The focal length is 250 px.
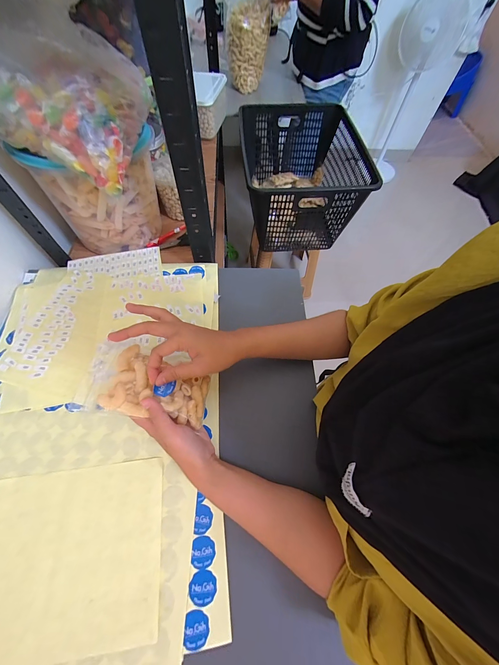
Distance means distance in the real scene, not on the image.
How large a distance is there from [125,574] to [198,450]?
5.96 inches

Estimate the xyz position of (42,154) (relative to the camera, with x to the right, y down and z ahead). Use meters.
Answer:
(-0.286, -0.245, 0.342)

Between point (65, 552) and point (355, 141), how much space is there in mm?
1275

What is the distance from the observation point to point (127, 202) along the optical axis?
0.44m

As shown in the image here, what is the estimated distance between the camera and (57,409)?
34.0 cm

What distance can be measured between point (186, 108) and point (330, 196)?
2.144 feet

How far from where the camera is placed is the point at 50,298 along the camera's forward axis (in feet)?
1.37

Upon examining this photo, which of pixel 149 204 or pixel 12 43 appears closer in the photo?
pixel 12 43

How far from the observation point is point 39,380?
1.164 ft

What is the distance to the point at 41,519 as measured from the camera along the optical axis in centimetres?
28.6

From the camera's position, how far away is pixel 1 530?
0.28m

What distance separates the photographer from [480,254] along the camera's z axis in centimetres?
19.6

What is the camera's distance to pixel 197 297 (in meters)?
0.43

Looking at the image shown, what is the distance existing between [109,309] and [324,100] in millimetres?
1515

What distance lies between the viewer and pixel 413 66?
5.624 ft

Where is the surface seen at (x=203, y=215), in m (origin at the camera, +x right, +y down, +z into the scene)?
(-0.077, -0.196, 0.418)

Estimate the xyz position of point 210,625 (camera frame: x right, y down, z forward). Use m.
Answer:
(-0.040, 0.300, 0.255)

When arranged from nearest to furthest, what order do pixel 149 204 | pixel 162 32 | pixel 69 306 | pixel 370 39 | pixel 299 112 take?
pixel 162 32 → pixel 69 306 → pixel 149 204 → pixel 299 112 → pixel 370 39

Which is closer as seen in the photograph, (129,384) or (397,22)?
(129,384)

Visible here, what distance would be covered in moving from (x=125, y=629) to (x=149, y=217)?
59.5 cm

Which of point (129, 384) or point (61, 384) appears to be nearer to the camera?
point (129, 384)

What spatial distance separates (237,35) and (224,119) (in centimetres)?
33.0

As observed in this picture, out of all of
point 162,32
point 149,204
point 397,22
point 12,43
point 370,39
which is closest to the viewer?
point 162,32
